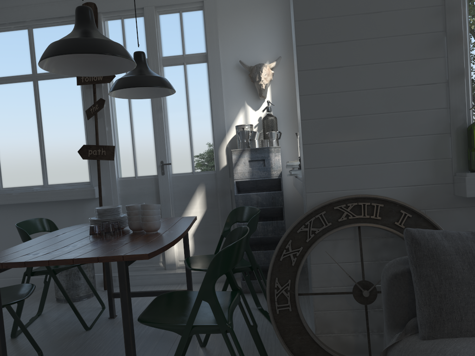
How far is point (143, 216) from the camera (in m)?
2.975
